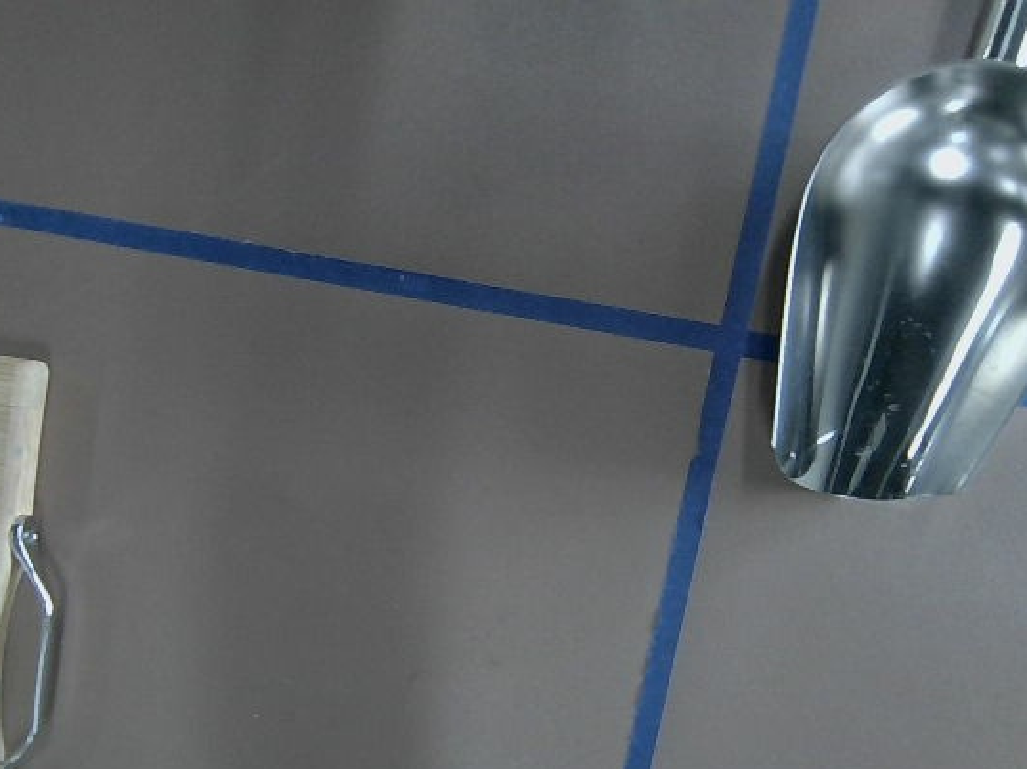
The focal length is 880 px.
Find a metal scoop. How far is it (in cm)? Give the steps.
Location: (901, 287)
Endpoints: (898, 498), (934, 67)
Size in pixels = √((934 − 898)² + (498 − 67)²) = 433 px
Physical size ≈ 14.5 cm
Distance from the camera = focal length × physical size / size in pixels = 880 × 14.5 / 433 = 29.5 cm
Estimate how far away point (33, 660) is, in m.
0.356
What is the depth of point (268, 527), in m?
0.349
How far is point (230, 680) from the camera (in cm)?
35.4
